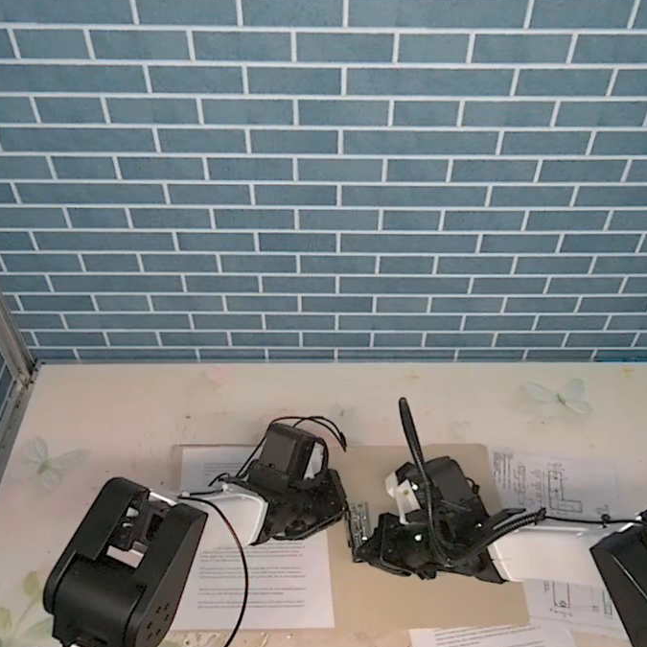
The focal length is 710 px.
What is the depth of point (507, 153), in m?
0.98
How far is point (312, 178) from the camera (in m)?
1.00
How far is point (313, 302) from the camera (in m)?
1.18
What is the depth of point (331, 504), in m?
0.94
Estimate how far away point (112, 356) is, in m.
1.29
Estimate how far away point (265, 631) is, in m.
0.93
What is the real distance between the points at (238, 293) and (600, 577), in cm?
78.7
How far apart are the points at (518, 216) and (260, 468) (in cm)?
55.4
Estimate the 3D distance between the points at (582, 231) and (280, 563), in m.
0.68
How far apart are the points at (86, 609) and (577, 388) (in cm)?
92.9
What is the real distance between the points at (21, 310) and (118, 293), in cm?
17.7
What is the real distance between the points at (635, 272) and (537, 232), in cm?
19.8
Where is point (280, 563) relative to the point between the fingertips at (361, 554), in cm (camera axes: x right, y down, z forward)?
-11.4, 1.1, -0.6
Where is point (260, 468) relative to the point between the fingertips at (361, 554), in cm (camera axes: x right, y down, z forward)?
-12.9, -12.8, -13.1
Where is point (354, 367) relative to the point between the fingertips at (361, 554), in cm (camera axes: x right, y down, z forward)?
-0.3, -28.3, 25.9
